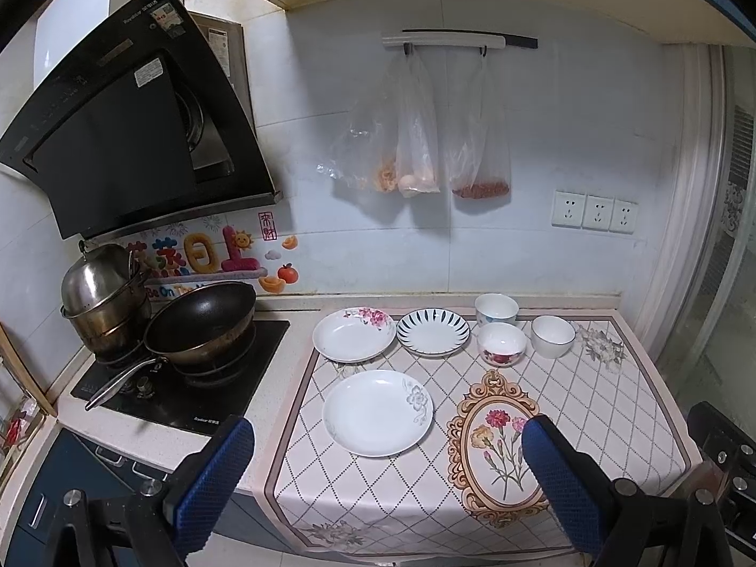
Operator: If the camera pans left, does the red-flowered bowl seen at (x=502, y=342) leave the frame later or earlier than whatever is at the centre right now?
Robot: earlier
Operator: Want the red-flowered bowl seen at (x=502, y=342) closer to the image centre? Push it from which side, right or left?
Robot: right
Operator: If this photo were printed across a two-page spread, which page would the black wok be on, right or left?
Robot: left
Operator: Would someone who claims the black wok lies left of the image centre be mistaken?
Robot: no
